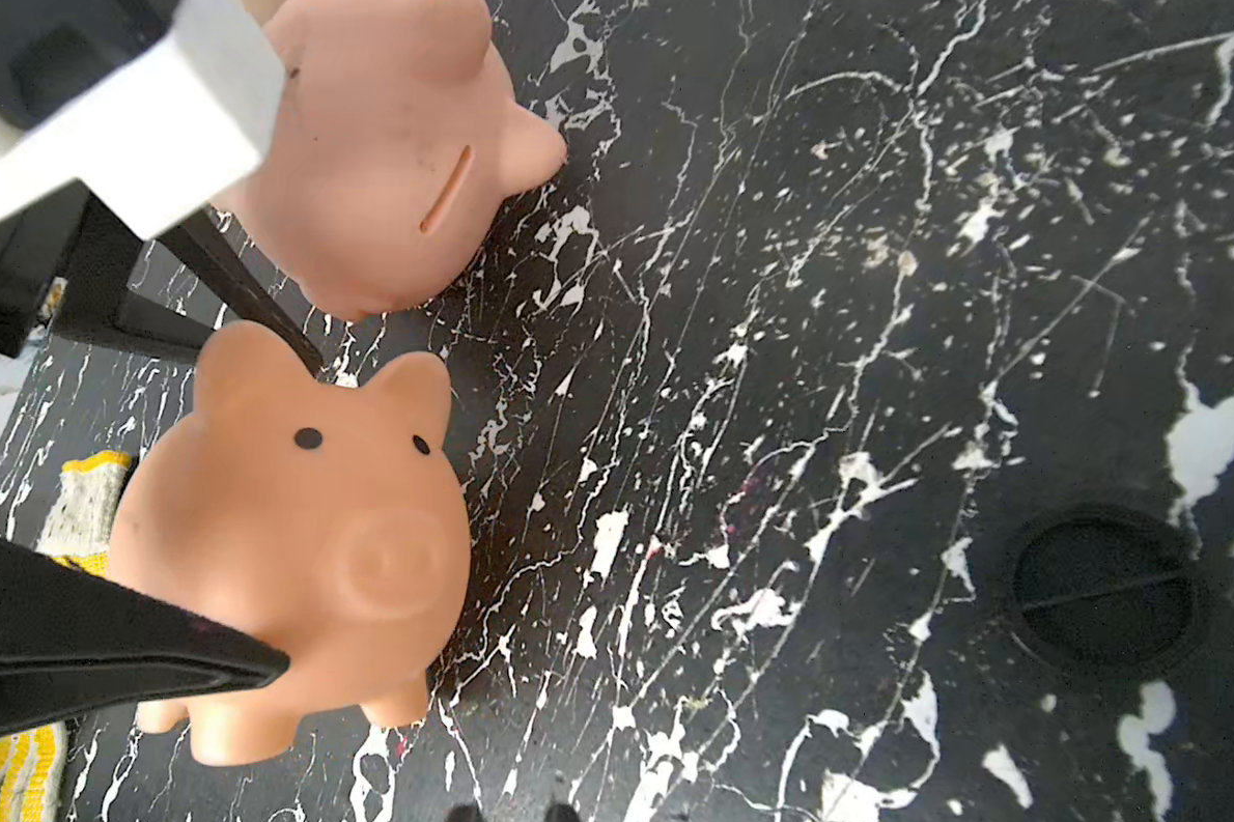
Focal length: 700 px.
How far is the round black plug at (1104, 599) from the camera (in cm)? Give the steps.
Actual span ≈ 3.4 cm
Edge pixels: (1098, 673), (1114, 505)
Span in the image = sqrt((1114 - 1098)^2 + (673 - 505)^2) = 169 px
Depth = focal length * actual span / span in the image = 700 * 3.4 / 169 = 14.1 cm
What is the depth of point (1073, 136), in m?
0.18
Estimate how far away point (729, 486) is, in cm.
20.5
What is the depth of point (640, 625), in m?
0.21
